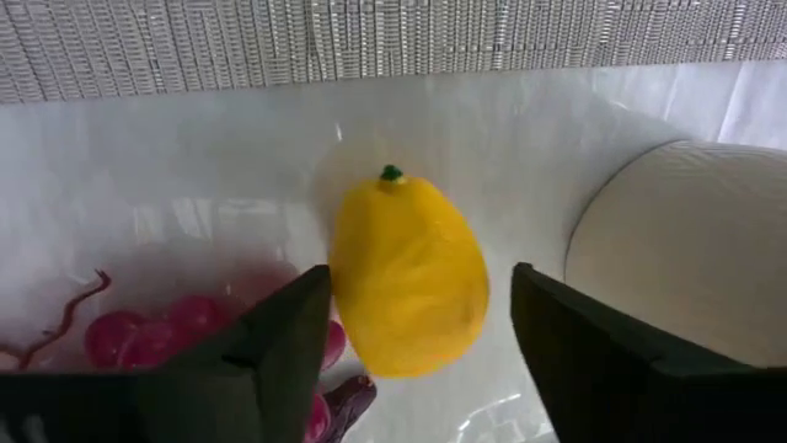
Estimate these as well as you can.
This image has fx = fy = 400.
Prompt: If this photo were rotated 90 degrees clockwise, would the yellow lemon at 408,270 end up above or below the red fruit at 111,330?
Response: below

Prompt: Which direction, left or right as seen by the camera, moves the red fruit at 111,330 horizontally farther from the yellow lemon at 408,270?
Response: left

